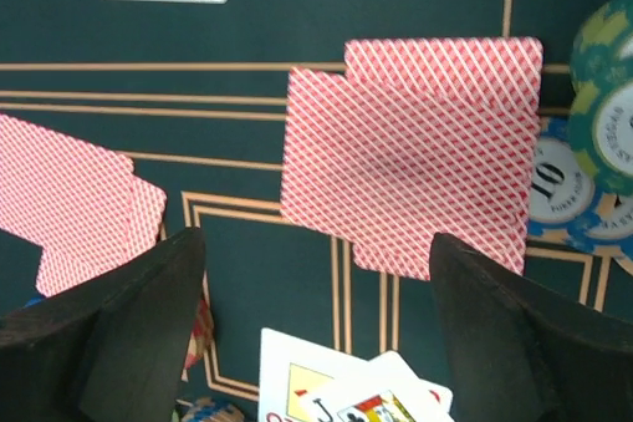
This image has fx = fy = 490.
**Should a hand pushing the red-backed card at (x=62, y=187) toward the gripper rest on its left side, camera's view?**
Yes

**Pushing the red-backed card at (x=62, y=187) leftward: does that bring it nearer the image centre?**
No

